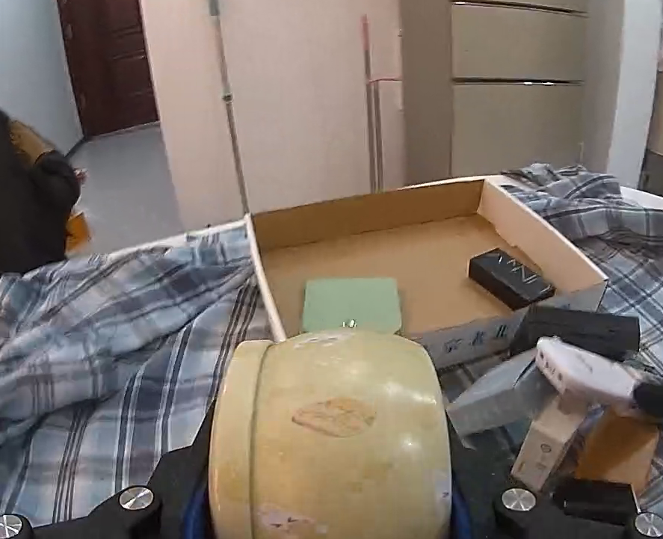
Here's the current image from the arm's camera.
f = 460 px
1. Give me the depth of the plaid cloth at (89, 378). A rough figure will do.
26 centimetres
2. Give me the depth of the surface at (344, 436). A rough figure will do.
8 centimetres
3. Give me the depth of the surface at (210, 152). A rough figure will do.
169 centimetres
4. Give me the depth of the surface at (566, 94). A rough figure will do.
134 centimetres
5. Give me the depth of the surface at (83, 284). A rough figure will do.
35 centimetres
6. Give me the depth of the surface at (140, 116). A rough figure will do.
390 centimetres
